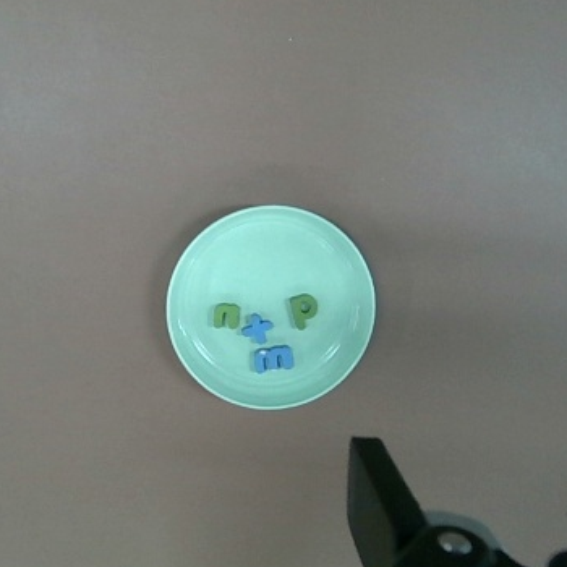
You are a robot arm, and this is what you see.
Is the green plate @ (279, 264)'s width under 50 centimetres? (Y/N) Y.
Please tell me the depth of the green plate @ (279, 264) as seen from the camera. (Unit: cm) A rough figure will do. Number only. 62
